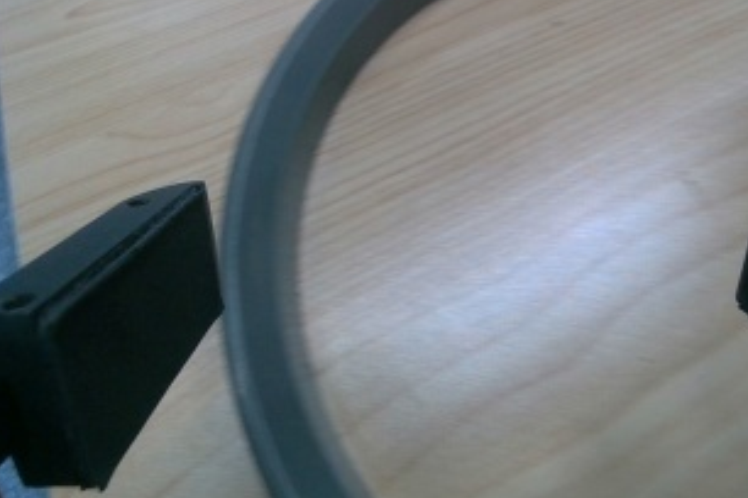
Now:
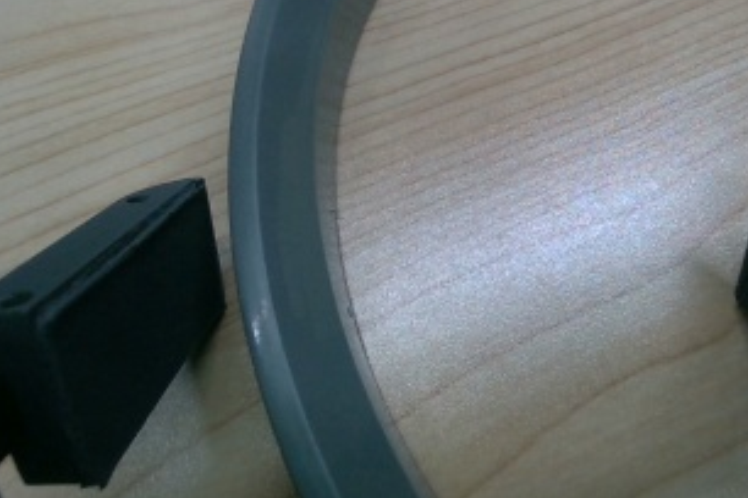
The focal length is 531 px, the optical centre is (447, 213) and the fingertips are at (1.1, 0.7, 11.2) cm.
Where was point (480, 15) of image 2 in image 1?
[402, 134]
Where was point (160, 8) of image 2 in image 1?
[173, 149]
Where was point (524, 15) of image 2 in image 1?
[434, 131]
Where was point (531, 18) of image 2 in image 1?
[439, 133]
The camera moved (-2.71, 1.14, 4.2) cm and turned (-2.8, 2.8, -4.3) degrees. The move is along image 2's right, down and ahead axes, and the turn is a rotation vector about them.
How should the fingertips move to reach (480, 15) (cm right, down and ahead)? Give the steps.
In image 1: (402, 134)
Lens distortion: small
With the camera's turn undone = (402, 134) rotated by (2.8, -2.8, 4.3) degrees = (382, 103)
Parallax in x = 382 − 480 = -98 px
Pixels from centre = 382 − 447 = -65 px
Depth = (focal length × move right − pixels from centre × move ahead) / parallax = (531 × (-2.71) − (-65) × 4.2) / (-98) = (-1439.01 − (-273)) / (-98) = -1166.01 / (-98) = 11.9 cm
Right of the camera = (x − centre x) × depth / focal length = (480 − 447) × 11.9 / 531 = 0.7 cm
Down from the camera = (y − centre y) × depth / focal length = (15 − 213) × 11.9 / 531 = -4.4 cm
Offset = (right, down, depth) − fingertips = (0.7, -4.4, 11.9) − (1.1, 0.7, 11.2) = (-0.4, -5.1, 0.7) cm
Between the fingers? no
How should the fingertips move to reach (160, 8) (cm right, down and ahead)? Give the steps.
In image 1: (173, 149)
Lens distortion: small
With the camera's turn undone = (173, 149) rotated by (2.8, -2.8, 4.3) degrees = (144, 98)
Parallax in y = 98 − 8 = 90 px
Pixels from centre = 98 − 213 = -115 px
Depth = (focal length × move down − pixels from centre × move ahead) / parallax = (531 × 1.14 − (-115) × 4.2) / 90 = (605.34 − (-483)) / 90 = 1088.34 / 90 = 12.1 cm
Right of the camera = (x − centre x) × depth / focal length = (160 − 447) × 12.1 / 531 = -6.5 cm
Down from the camera = (y − centre y) × depth / focal length = (8 − 213) × 12.1 / 531 = -4.7 cm
Offset = (right, down, depth) − fingertips = (-6.5, -4.7, 12.1) − (1.1, 0.7, 11.2) = (-7.6, -5.4, 0.9) cm
Between the fingers? no
